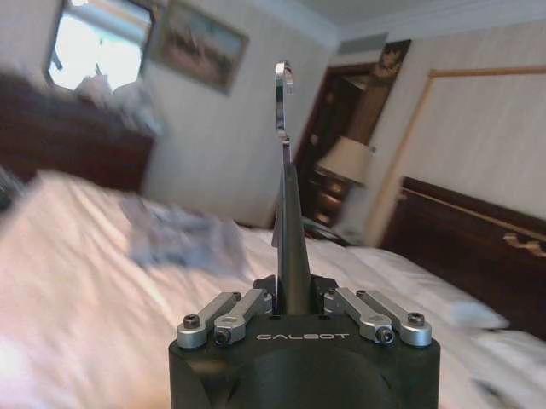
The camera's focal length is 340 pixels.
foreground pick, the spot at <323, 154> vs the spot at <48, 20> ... spot at <48, 20>
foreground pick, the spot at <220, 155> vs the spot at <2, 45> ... spot at <2, 45>
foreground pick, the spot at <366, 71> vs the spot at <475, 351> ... spot at <475, 351>
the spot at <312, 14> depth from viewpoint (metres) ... 3.54
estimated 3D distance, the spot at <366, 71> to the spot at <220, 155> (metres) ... 1.70
